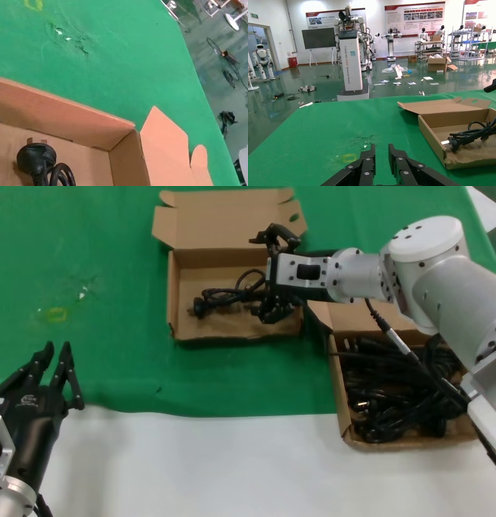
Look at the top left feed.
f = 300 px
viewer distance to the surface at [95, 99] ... 426 millimeters
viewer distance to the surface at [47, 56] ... 408 millimeters
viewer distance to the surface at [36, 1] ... 461 millimeters
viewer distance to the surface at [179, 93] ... 622 millimeters
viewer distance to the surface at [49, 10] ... 470 millimeters
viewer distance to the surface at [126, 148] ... 361 millimeters
